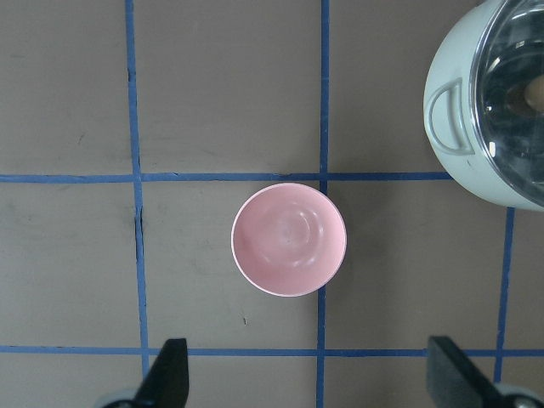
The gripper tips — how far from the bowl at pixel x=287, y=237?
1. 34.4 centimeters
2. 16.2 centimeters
1
